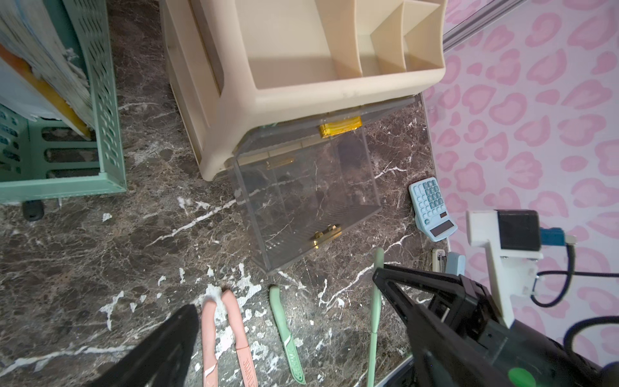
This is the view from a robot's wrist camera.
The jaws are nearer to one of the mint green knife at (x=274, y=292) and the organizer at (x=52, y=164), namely the mint green knife.
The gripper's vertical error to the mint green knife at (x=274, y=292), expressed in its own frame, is 8.3 inches down.
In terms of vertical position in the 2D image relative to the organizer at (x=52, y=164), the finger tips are further down.
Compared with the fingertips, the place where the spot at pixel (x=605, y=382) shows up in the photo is lower.
